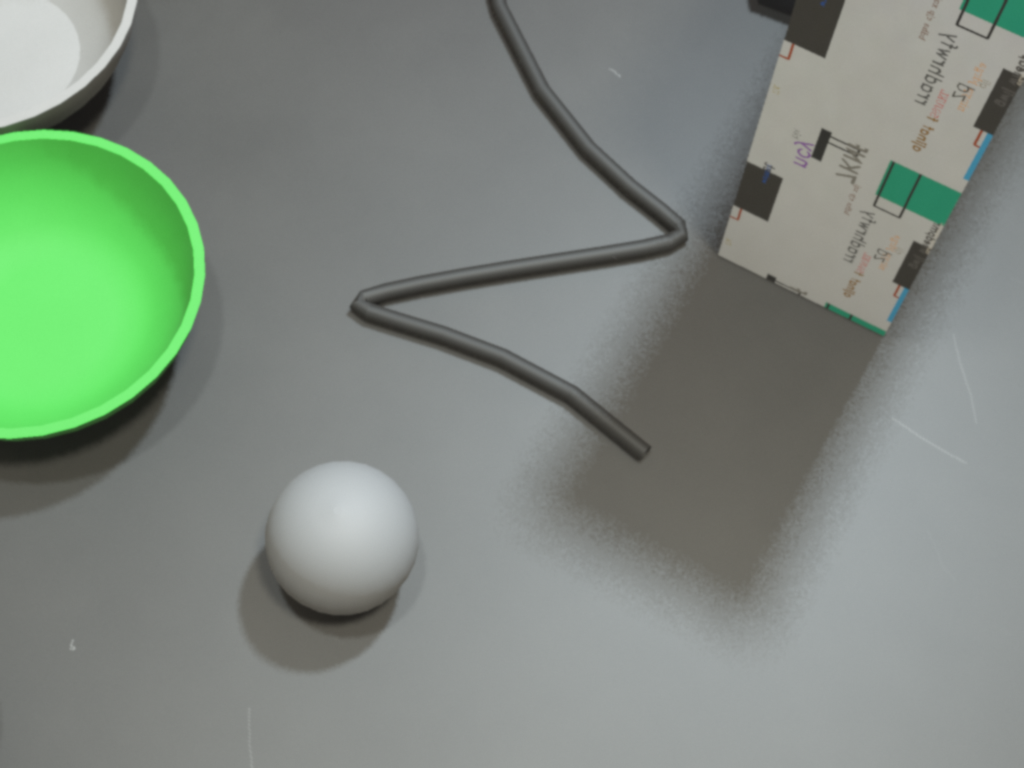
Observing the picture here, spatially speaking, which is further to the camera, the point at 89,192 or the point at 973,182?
the point at 973,182

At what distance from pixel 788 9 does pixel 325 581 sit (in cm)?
26.7

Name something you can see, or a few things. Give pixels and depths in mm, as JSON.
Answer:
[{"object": "ball", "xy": [341, 538], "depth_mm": 420}]

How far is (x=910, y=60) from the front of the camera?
39.2 centimetres

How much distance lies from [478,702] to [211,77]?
0.231 meters

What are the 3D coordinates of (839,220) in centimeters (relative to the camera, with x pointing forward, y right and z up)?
(46.1, 9.6, 4.8)

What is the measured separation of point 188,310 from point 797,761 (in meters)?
0.216

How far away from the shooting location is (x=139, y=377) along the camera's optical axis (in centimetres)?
46.8

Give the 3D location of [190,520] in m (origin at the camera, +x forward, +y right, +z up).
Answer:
(0.465, -0.095, -0.040)

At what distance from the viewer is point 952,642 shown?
1.500 ft

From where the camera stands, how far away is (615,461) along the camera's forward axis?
0.478 meters

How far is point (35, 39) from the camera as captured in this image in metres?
0.532

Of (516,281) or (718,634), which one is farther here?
(516,281)

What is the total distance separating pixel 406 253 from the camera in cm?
50.6

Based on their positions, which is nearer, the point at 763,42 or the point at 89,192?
the point at 89,192

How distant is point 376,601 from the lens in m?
0.434

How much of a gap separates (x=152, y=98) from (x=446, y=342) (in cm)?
13.6

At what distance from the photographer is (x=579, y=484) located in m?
0.474
